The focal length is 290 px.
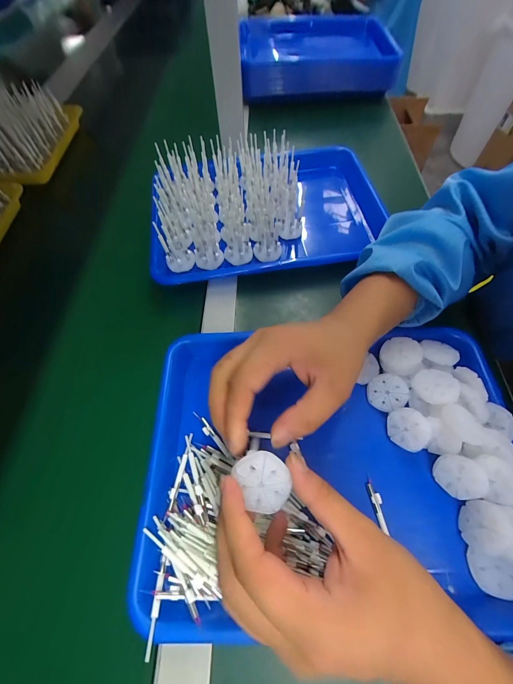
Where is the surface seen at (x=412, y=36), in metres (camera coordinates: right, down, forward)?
(0.781, -1.529, 1.445)

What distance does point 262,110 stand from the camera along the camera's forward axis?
0.646 m

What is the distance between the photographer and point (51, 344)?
69.0 centimetres

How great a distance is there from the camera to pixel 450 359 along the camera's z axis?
0.946 ft

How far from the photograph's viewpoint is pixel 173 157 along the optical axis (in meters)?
0.415

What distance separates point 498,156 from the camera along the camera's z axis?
1.306m

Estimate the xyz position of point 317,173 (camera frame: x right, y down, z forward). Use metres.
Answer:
(0.104, -0.286, 0.491)

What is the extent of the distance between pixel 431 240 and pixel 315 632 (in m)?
0.322

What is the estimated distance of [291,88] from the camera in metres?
0.583

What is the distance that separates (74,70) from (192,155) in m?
1.172

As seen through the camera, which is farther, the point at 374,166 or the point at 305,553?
the point at 374,166

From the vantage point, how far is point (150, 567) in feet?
0.744

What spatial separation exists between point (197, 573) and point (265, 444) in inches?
4.42

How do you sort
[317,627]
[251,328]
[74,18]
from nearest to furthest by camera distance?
[317,627] → [251,328] → [74,18]

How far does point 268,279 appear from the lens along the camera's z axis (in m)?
0.392

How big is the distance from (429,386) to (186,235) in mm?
349

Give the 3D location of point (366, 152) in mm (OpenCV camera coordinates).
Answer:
(282, -485, 739)

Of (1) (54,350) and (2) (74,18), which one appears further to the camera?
(2) (74,18)

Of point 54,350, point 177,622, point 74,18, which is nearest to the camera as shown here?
point 177,622

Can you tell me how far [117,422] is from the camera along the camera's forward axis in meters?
0.741

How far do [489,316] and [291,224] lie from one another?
260 millimetres

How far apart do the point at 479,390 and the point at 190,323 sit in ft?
2.179

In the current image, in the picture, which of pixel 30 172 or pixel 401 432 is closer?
pixel 401 432
